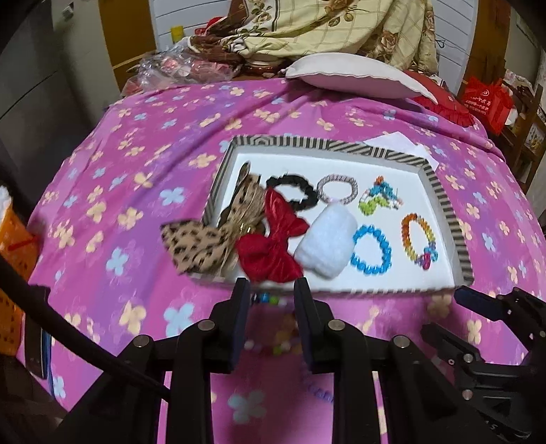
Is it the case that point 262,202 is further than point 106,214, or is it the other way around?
point 106,214

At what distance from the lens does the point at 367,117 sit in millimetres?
445

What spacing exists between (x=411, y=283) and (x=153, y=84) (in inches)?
35.96

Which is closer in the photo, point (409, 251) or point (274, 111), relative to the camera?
point (409, 251)

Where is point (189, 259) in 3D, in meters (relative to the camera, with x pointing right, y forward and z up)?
(-0.075, 0.183, -0.033)

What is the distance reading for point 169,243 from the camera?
0.177m

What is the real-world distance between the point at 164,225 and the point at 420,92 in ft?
2.100

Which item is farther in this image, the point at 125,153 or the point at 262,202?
the point at 125,153

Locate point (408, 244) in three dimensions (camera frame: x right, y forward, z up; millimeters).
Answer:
(178, 244, -28)

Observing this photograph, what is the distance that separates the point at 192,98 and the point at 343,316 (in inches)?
24.89

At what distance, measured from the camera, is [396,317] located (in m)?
0.193

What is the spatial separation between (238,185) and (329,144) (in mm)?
172

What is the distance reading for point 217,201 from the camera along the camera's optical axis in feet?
0.875

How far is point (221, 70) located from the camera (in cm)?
65.2

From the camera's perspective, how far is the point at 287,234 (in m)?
0.240

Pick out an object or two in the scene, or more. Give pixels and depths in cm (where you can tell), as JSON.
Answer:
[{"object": "red bag", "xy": [484, 101]}, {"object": "black scrunchie", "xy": [293, 190], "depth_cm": 29.5}, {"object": "white fluffy scrunchie", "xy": [326, 242], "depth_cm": 19.6}, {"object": "striped-rimmed white tray", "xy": [328, 144], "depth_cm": 31.2}, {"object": "orange basket", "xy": [8, 246]}, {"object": "pink floral bedspread", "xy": [131, 168], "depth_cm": 34.7}]

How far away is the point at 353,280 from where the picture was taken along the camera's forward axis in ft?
0.721

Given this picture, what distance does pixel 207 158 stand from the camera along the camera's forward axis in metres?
0.346
